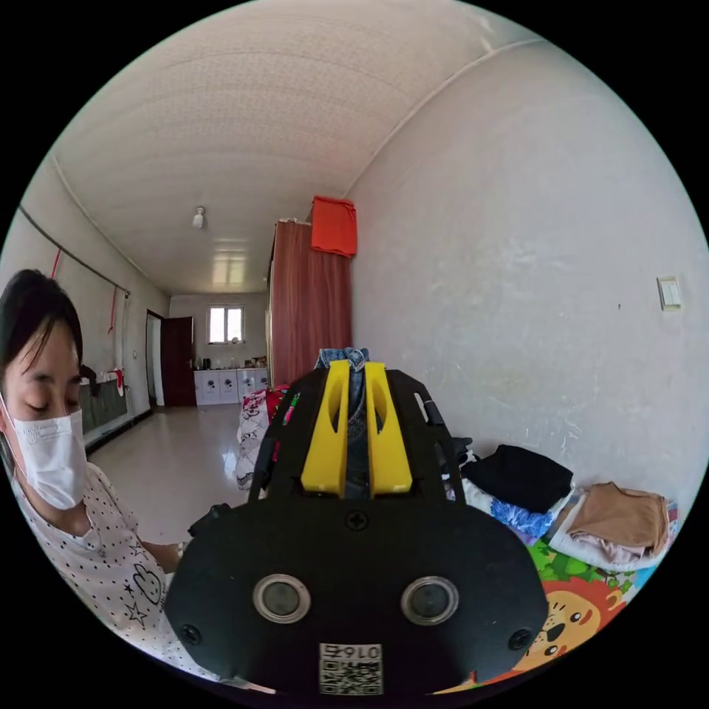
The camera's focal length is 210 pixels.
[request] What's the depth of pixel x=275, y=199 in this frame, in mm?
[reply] Its depth is about 1902 mm.
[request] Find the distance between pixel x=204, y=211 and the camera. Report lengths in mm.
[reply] Somewhere near 1748 mm.
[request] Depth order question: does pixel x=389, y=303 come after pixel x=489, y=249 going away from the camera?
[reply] yes
